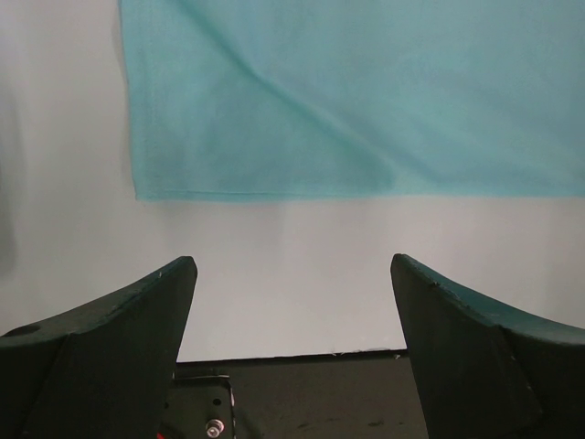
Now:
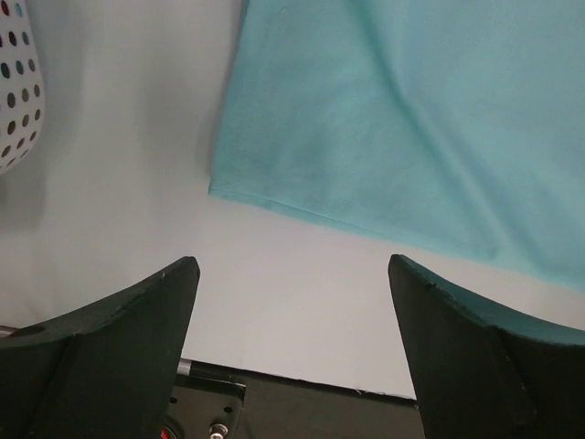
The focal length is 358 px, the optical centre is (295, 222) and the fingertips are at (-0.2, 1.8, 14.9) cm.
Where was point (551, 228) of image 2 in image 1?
[434, 149]
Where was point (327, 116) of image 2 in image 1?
[212, 112]
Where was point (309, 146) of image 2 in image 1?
[206, 139]
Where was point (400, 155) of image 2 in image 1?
[281, 125]
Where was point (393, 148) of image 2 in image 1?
[273, 121]
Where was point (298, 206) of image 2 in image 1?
[214, 190]
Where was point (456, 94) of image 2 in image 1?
[305, 64]
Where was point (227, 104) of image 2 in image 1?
[132, 125]
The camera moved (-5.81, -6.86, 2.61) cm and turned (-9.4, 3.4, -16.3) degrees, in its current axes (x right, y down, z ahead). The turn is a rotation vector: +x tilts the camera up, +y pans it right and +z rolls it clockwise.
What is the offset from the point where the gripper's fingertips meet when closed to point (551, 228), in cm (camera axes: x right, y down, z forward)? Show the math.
In image 1: (434, 149)
Lens distortion: small
Without the rotation = (434, 149) rotated by (9.4, -3.4, 16.3) degrees = (438, 129)
Disparity in x = 438 - 551 = -113 px
Pixels from centre = 438 - 295 = 143 px
Depth = (focal length * move right - pixels from centre * move ahead) / disparity = (358 * (-5.81) - 143 * 2.61) / (-113) = (-2079.98 - 373.23) / (-113) = -2453.21 / (-113) = 21.7 cm
Right of the camera ~ 15.7 cm
Down from the camera ~ 0.4 cm
Offset = (right, down, depth) - fingertips = (15.7, 0.4, 21.7) - (-0.2, 1.8, 14.9) = (15.9, -1.4, 6.8) cm
If I closed now, would that point be between the fingertips? no
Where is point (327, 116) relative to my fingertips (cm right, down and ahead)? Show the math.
In image 1: (212, 112)
Lens distortion: small
Without the rotation = (212, 112) rotated by (9.4, -3.4, 16.3) degrees = (229, 18)
Disparity in x = 229 - 327 = -98 px
Pixels from centre = 229 - 295 = -66 px
Depth = (focal length * move right - pixels from centre * move ahead) / disparity = (358 * (-5.81) - (-66) * 2.61) / (-98) = (-2079.98 - (-172.26)) / (-98) = -1907.72 / (-98) = 19.5 cm
Right of the camera = (x - centre x) * depth / focal length = (327 - 295) * 19.5 / 358 = 1.7 cm
Down from the camera = (y - centre y) * depth / focal length = (116 - 222) * 19.5 / 358 = -5.8 cm
Offset = (right, down, depth) - fingertips = (1.7, -5.8, 19.5) - (-0.2, 1.8, 14.9) = (1.9, -7.6, 4.6) cm
If I closed now, would that point be between the fingertips? no
